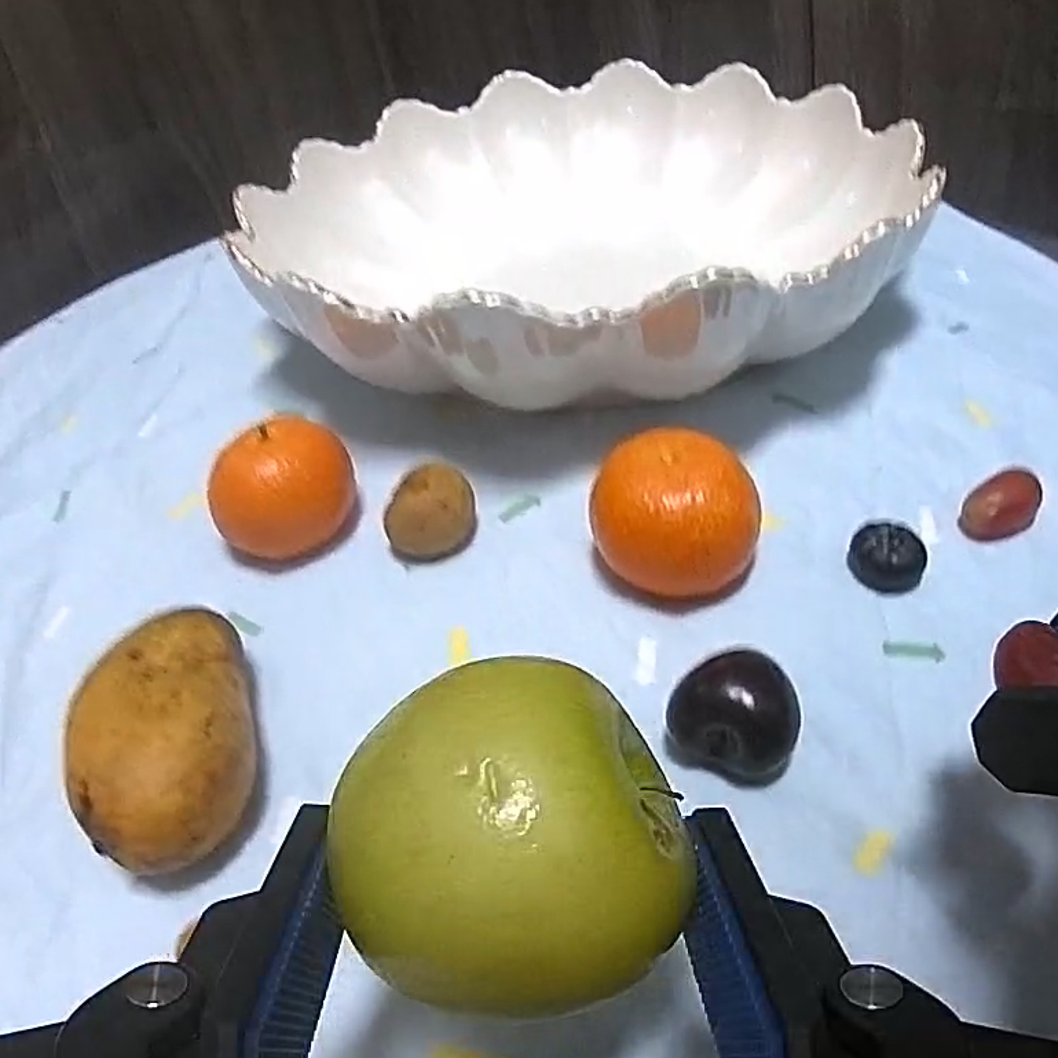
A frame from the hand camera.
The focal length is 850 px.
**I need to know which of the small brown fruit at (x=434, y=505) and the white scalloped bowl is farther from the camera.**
The white scalloped bowl.

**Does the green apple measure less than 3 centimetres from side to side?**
no

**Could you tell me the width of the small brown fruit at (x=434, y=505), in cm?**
It's about 2.5 centimetres across.

